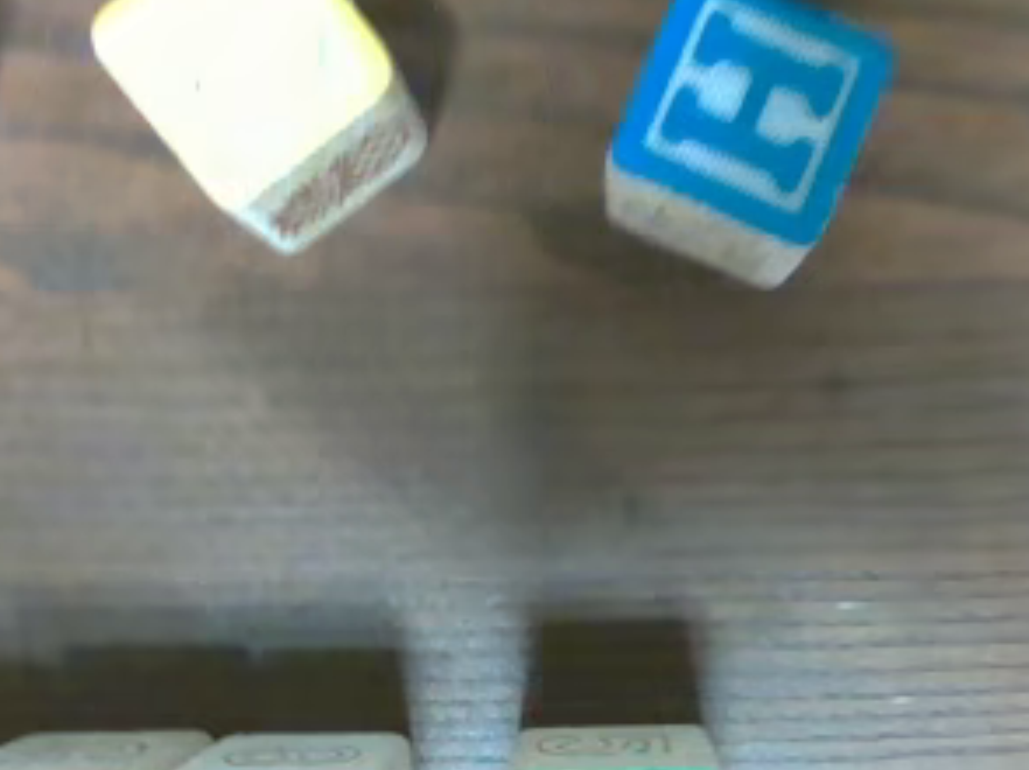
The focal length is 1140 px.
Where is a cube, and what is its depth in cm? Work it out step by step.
Position in the image: (239, 43)
Endpoints: (177, 149), (354, 12)
Size in the image = sqrt((354 - 177)**2 + (149 - 12)**2) = 224 px
True size ~ 2.9 cm
Distance = focal length * true size / size in the image = 1140 * 2.9 / 224 = 14.8 cm
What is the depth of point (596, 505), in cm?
18.2
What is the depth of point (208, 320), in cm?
17.8
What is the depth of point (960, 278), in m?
0.18
